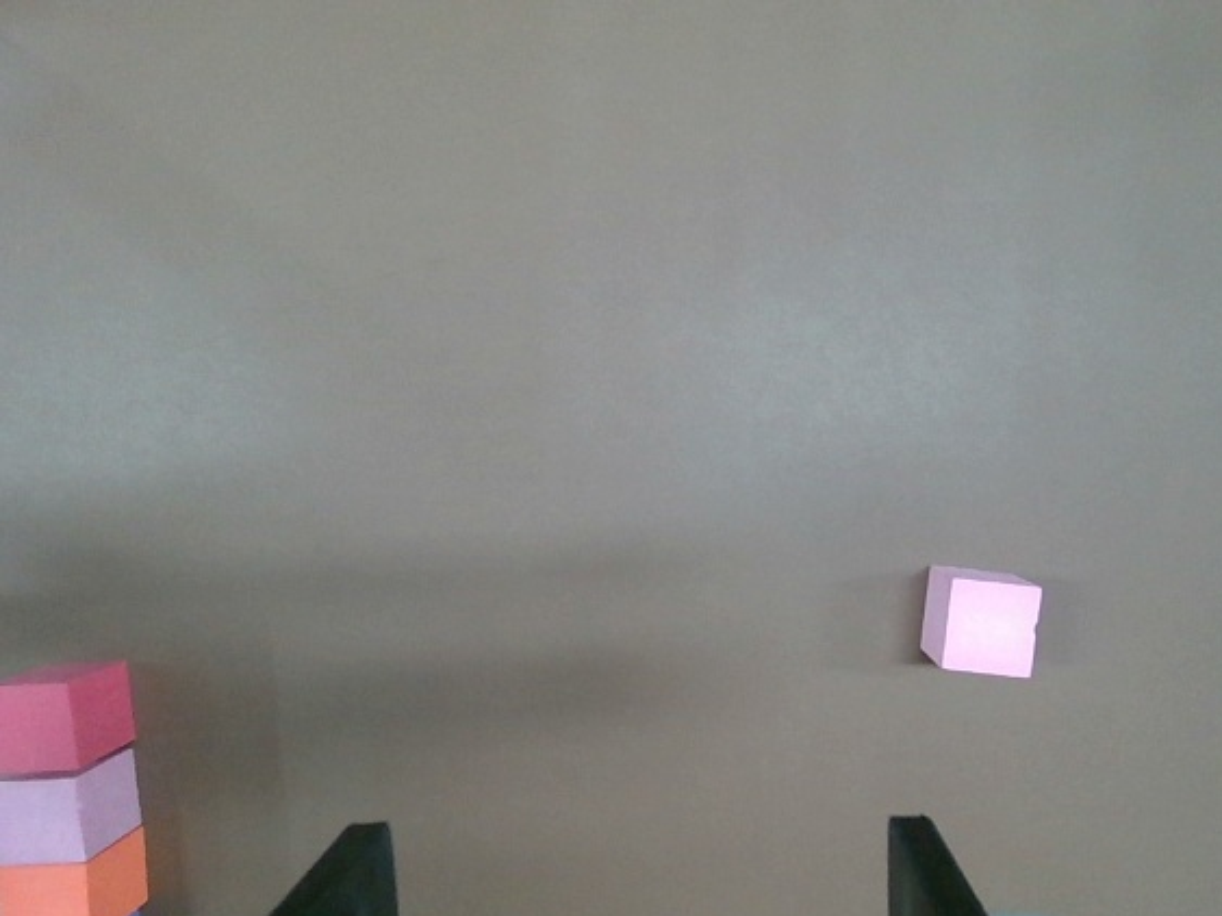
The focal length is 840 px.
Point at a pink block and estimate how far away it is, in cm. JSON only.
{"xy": [982, 613], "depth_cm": 55.1}
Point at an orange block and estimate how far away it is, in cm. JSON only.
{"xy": [55, 906], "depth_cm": 56.8}
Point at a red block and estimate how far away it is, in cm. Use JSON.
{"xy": [66, 715], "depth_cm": 55.7}
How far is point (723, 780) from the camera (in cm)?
62.1
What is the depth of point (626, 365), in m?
0.594
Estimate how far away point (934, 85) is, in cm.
57.4
